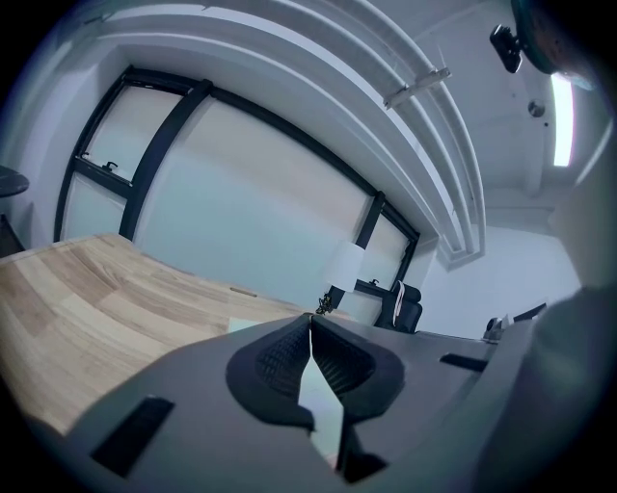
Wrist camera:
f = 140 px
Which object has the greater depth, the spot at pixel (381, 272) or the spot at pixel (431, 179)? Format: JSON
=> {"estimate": "spot at pixel (381, 272)"}
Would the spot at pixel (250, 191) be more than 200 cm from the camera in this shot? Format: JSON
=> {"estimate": false}
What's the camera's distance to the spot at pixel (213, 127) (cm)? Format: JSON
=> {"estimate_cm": 66.7}
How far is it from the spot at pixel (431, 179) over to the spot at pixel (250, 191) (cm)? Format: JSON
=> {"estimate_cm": 138.8}
